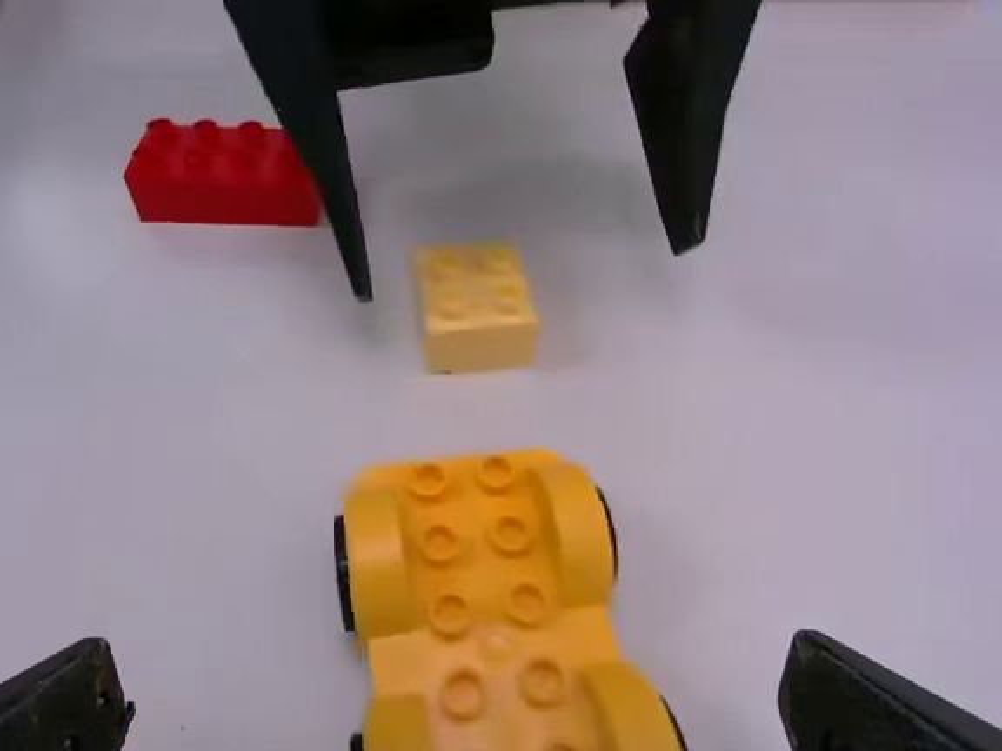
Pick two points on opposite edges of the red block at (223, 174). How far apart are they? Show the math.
True span ≈ 3.2 cm
Opposite edges: (222, 223), (225, 128)
Apparent span = √((225 − 222)² + (223 − 128)²) = 95 px
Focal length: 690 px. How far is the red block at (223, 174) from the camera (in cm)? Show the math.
Depth = focal length × true span ÷ apparent span = 690 × 3.2 ÷ 95 = 23.2 cm
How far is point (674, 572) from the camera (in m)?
0.17
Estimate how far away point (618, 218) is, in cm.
24.9
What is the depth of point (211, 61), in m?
0.31
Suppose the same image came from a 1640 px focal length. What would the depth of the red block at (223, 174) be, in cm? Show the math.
Depth = focal length × true span ÷ apparent span = 1640 × 3.2 ÷ 95 = 55.2 cm
